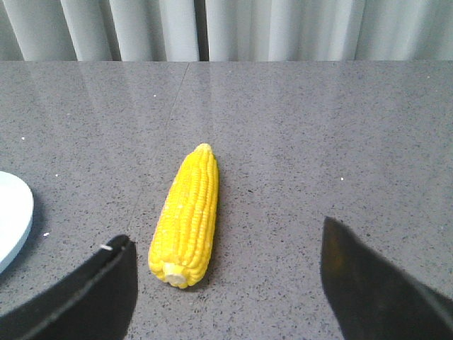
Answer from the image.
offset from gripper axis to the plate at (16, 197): left: 224 mm, down: 95 mm
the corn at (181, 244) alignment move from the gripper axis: left: 38 mm, down: 88 mm
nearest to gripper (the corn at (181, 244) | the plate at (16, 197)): the corn
